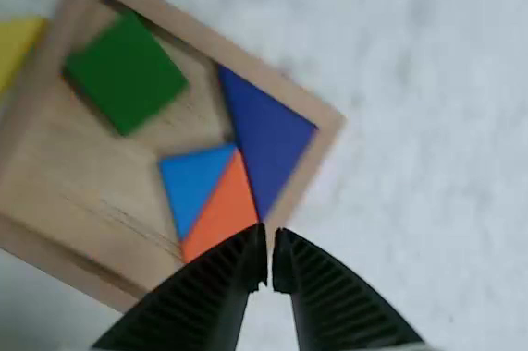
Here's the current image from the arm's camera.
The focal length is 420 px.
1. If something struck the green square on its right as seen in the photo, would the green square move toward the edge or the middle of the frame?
the edge
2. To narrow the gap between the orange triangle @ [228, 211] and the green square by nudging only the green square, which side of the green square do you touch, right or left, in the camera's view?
left
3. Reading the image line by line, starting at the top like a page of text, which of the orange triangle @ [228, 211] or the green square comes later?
the orange triangle
